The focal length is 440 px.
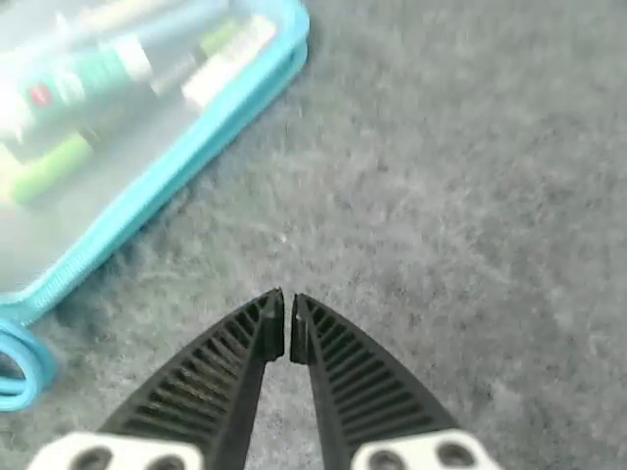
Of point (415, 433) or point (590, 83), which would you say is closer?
point (415, 433)

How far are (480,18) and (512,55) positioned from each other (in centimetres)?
3.3

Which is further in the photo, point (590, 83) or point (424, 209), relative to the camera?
point (590, 83)

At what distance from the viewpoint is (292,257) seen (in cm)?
21.6

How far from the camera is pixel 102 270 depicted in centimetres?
21.0

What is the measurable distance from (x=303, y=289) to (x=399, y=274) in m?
0.047

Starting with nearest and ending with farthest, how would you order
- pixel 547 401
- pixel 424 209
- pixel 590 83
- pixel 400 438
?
pixel 400 438 → pixel 547 401 → pixel 424 209 → pixel 590 83

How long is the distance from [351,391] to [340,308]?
0.379ft

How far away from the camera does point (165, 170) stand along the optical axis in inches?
8.45

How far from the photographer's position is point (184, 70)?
0.829ft

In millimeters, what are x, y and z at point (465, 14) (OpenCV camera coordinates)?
(89, -137, 275)

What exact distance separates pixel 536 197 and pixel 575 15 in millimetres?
136

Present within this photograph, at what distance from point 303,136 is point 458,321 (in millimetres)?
125

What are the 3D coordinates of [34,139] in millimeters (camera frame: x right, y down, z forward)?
(-152, -51, 234)

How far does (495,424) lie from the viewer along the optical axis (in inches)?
7.56

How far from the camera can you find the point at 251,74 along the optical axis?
9.44 inches

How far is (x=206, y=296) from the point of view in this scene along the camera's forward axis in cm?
20.8

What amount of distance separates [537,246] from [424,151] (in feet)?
0.247

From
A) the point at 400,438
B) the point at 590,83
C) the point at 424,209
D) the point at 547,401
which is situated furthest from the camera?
the point at 590,83

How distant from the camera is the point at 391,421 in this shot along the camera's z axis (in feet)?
0.274

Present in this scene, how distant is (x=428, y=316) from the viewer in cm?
20.8

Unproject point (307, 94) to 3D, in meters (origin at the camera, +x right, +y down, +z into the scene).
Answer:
(-0.009, -0.080, 0.251)

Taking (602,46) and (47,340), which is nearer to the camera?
(47,340)
